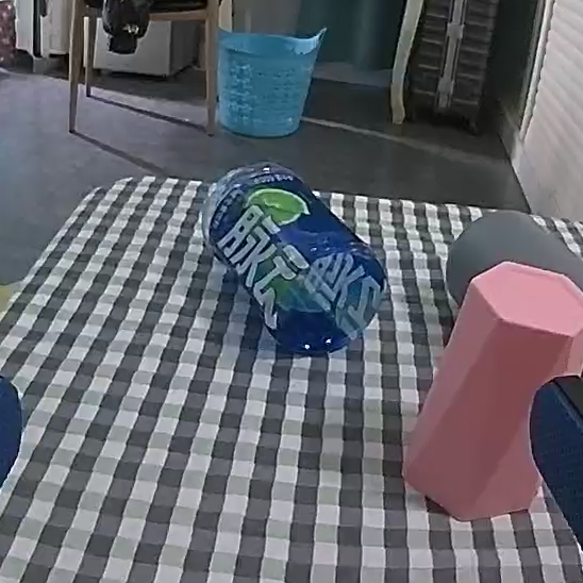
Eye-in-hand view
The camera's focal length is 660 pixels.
the blue plastic bottle end-to-end length (centimeters): 12.0
the blue plastic bottle_width (centimeters): 6.3
the pink faceted cup/the blue plastic bottle farther from lens: blue plastic bottle
the checked tablecloth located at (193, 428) depth (centimeters): 28.6
